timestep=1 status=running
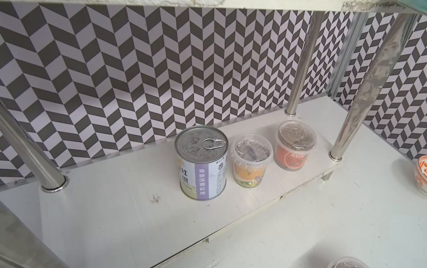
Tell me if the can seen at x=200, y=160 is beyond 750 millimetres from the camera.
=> No
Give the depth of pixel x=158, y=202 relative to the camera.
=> Depth: 353 millimetres.
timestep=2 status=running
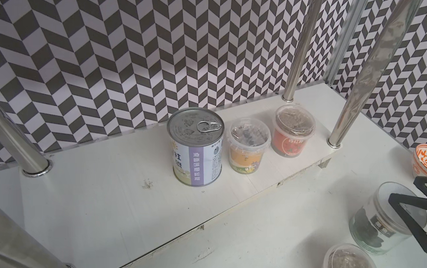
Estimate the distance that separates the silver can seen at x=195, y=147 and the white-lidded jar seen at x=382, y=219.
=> 301 millimetres
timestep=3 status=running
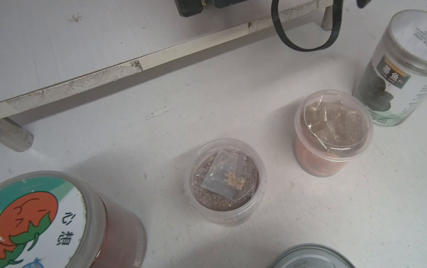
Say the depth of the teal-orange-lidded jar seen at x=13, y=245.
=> Maybe 160 millimetres.
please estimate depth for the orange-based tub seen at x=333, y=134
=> It's roughly 197 millimetres from the lens.
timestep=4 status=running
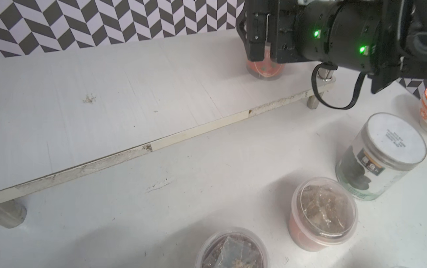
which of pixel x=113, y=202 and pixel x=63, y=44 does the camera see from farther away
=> Pixel x=63, y=44 is the farther one.
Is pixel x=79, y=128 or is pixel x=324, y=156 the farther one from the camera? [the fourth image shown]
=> Pixel x=324, y=156 is more distant.
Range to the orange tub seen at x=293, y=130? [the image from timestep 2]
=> The camera is 355 millimetres from the orange tub seen at x=293, y=130.
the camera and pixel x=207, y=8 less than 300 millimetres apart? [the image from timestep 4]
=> No
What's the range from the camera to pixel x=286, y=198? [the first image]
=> Somewhere near 433 millimetres.
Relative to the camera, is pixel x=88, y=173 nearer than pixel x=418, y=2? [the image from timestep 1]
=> No
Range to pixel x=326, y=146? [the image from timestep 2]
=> It's roughly 422 millimetres from the lens.
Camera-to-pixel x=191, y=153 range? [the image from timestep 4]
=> Maybe 349 millimetres.
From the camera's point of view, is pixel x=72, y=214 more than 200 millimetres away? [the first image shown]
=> Yes
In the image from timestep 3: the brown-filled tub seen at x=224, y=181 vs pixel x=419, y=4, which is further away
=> Probably pixel x=419, y=4.
